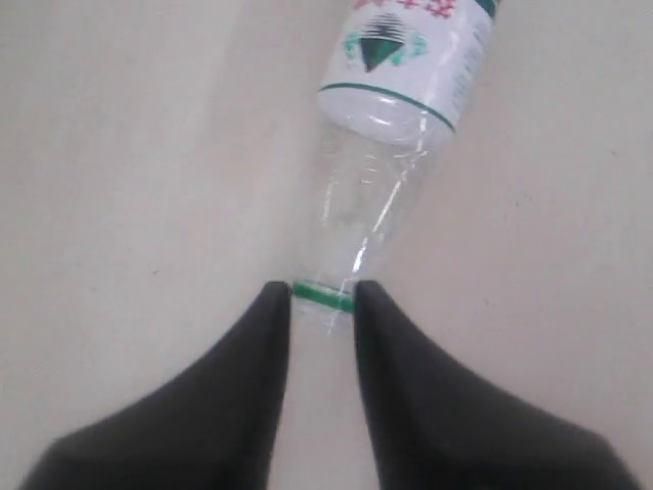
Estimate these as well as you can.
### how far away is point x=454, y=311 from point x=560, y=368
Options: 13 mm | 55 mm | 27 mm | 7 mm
55 mm

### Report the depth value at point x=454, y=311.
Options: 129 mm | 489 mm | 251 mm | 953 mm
251 mm

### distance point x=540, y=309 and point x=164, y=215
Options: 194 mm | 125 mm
194 mm

